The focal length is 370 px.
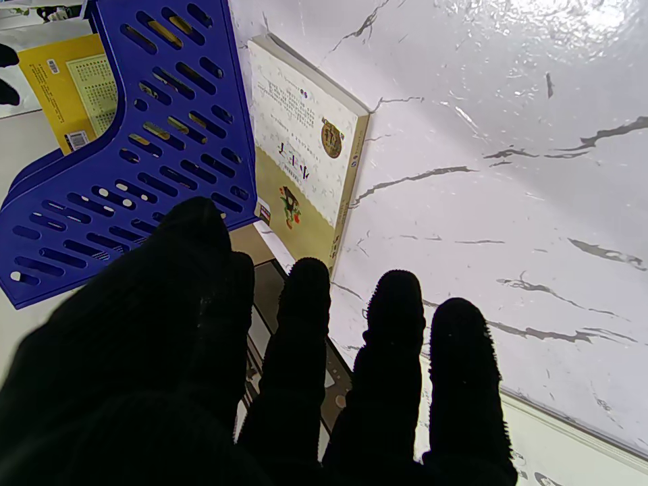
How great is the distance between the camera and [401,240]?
0.874ft

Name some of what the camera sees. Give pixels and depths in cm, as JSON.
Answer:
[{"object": "tan book", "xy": [303, 148], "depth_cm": 31.7}, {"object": "yellow book", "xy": [68, 88], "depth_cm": 41.6}]

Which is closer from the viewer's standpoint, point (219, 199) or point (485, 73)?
point (485, 73)

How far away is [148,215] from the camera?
39.6 centimetres

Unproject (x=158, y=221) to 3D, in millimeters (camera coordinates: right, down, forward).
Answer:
(-190, -25, 405)

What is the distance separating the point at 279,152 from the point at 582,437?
0.302m

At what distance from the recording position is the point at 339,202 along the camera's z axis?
0.299 metres

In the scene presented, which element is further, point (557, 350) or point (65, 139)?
point (65, 139)

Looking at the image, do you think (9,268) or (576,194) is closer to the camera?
(576,194)

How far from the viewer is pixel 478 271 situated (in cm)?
21.8

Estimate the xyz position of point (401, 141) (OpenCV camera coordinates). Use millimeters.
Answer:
(46, -61, 232)

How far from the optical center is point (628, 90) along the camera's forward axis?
13.6cm

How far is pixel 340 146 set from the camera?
271 millimetres

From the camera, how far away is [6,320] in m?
0.558

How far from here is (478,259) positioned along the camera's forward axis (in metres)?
0.215

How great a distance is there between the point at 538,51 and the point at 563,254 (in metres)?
0.085

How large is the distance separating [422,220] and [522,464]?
0.165 m

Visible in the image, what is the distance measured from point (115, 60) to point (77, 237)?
0.601 feet
